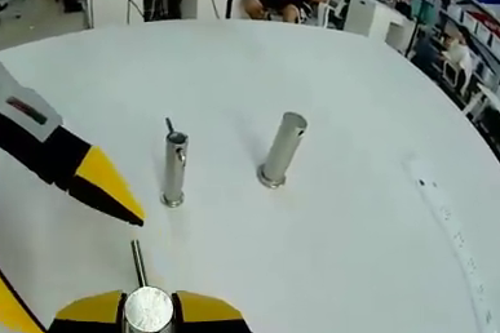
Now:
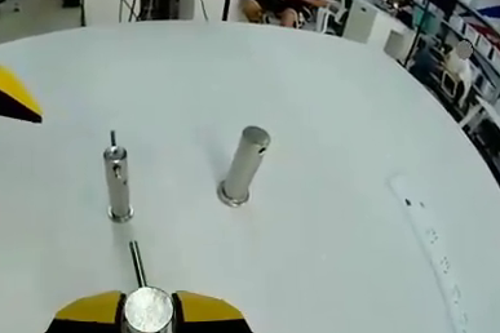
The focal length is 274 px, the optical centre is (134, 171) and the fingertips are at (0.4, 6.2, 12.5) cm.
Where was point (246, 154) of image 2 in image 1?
[285, 138]
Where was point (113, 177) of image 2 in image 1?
[175, 160]
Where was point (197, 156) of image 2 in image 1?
[233, 144]
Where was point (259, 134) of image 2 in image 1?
[295, 119]
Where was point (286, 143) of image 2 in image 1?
[314, 130]
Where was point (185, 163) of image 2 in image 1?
[224, 150]
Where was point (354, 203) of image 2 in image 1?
[376, 182]
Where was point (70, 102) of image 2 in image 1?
[92, 103]
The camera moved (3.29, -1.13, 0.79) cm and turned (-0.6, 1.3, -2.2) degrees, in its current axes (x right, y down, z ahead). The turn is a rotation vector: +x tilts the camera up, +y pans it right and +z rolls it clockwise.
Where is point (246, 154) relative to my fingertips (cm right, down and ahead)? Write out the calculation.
Same point in image 1: (285, 138)
Lens distortion: too large to triangulate
Depth ≈ 17.0 cm
Right of the camera ≈ 7.4 cm
Down from the camera ≈ -1.2 cm
From the fingertips = (right, down, depth) − fingertips = (7.4, -1.2, 17.0) − (0.4, 6.2, 12.5) = (7.0, -7.4, 4.5) cm
Between the fingers? no
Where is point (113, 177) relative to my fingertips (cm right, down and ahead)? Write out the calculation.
Same point in image 1: (175, 160)
Lens distortion: small
With the camera's turn undone = (175, 160) rotated by (0.6, -1.3, 2.2) degrees = (169, 159)
Parallax in x = 169 − 113 = 56 px
Pixels from centre = 169 − 134 = 35 px
Depth = (focal length × move right − pixels from centre × move ahead) ÷ parallax = (274 × 3.29 − 35 × 0.79) ÷ 56 = (901.46 − 27.65) ÷ 56 = 873.81 ÷ 56 = 15.6 cm
Right of the camera = (x − centre x) × depth ÷ focal length = (113 − 134) × 15.6 ÷ 274 = -1.2 cm
Down from the camera = (y − centre y) × depth ÷ focal length = (177 − 171) × 15.6 ÷ 274 = 0.3 cm
From the fingertips = (right, down, depth) − fingertips = (-1.2, 0.3, 15.6) − (0.4, 6.2, 12.5) = (-1.6, -5.9, 3.1) cm
Between the fingers? no
